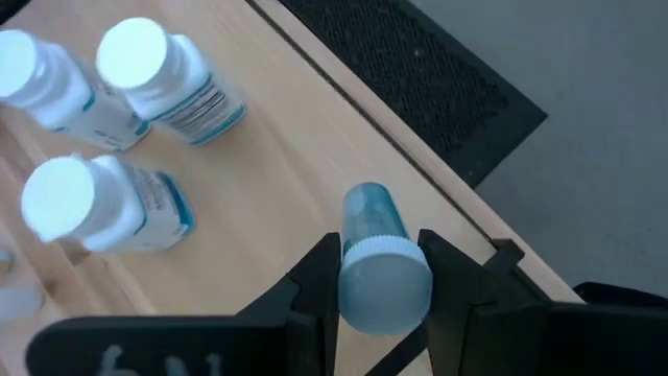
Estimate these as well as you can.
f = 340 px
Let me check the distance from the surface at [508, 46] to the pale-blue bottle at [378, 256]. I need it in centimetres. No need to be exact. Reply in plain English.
The estimated distance from the pale-blue bottle at [378, 256] to the surface at [508, 46] is 123 centimetres.
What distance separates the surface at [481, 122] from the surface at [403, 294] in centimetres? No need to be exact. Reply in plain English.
The segment joining the surface at [481, 122] and the surface at [403, 294] has a length of 85 centimetres.
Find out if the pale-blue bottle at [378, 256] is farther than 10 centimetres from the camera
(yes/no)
no
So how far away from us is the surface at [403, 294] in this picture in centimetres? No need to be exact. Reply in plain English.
The distance between the lens and the surface at [403, 294] is 8 centimetres.
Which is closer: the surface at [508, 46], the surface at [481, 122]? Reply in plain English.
The surface at [508, 46] and the surface at [481, 122] differ in depth, and the closer of them is the surface at [481, 122].
